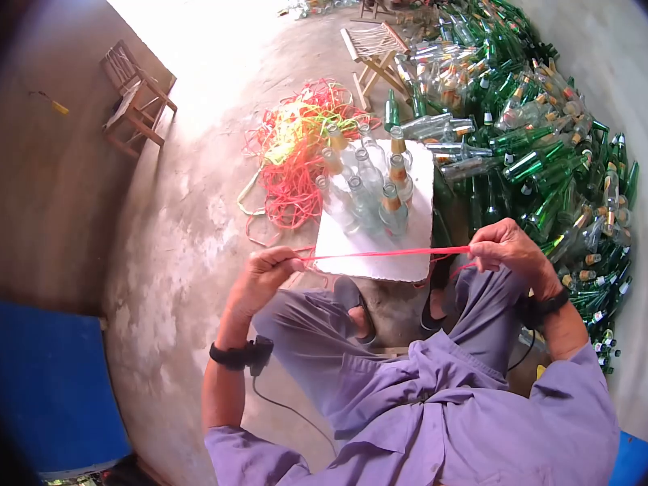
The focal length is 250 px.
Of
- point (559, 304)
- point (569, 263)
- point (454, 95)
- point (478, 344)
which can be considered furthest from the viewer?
point (454, 95)

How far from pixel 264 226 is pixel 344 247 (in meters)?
0.482

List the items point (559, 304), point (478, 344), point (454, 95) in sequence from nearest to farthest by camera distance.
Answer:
1. point (559, 304)
2. point (478, 344)
3. point (454, 95)

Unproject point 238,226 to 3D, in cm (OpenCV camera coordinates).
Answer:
(-38.1, -7.3, 107.3)

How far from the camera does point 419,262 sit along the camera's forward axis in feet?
2.032

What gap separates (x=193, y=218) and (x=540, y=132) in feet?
5.252

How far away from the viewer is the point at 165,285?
1.158 meters

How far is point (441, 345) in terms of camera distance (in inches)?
18.49

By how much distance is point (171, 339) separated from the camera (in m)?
1.041

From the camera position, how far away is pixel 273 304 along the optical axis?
17.80 inches

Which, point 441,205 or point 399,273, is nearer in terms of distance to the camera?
point 399,273

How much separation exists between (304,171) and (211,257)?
22.70 inches

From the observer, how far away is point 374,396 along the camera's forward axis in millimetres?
388

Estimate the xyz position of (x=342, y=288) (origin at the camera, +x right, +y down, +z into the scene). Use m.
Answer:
(0.067, 0.162, 0.890)

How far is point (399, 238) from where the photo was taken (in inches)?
26.03

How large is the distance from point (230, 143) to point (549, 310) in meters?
1.508

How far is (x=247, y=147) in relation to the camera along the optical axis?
3.738 ft

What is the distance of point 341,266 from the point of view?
27.32 inches

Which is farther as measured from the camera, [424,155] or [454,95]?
[454,95]

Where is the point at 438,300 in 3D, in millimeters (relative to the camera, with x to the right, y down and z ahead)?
(359, 182, 716)

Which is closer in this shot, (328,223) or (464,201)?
(328,223)

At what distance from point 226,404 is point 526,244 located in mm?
513

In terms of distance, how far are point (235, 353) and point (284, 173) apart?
2.738ft
